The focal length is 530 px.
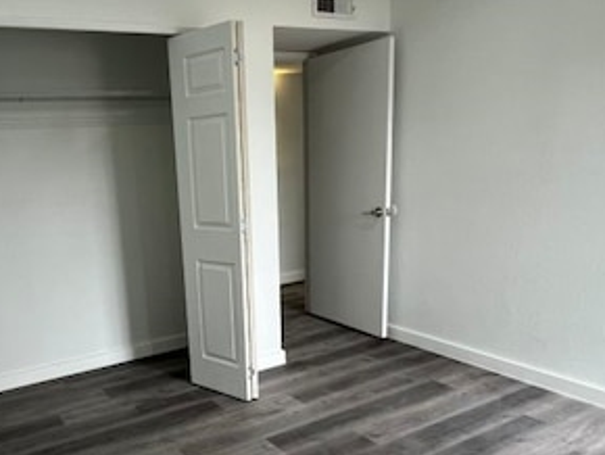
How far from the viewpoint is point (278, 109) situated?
19.4 ft

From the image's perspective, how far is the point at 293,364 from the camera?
12.4 ft

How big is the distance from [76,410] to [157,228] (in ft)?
4.83

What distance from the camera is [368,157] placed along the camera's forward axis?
4.17 metres

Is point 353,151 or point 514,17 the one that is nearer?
point 514,17

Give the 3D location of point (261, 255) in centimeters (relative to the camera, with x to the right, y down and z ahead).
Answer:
(-31, 20, 360)

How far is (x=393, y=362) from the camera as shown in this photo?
3.87 m

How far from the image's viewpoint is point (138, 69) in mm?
3721

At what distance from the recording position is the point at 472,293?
3833mm

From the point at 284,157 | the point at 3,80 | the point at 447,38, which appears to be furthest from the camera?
the point at 284,157

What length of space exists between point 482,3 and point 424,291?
1.84m

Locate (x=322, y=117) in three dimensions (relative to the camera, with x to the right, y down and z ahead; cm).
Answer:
(9, -84, 451)

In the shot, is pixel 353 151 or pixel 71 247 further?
pixel 353 151

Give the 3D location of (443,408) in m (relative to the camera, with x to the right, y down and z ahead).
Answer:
(0.77, 1.06, 3.21)

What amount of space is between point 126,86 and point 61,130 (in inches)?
22.2

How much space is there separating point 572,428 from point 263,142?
7.71ft

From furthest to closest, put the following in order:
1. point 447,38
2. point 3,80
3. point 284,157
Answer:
point 284,157 → point 447,38 → point 3,80

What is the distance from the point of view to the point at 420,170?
408 centimetres

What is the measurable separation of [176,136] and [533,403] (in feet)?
8.54

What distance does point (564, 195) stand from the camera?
3.39 metres

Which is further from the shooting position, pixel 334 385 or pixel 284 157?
pixel 284 157

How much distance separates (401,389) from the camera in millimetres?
3439

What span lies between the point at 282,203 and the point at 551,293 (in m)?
3.07
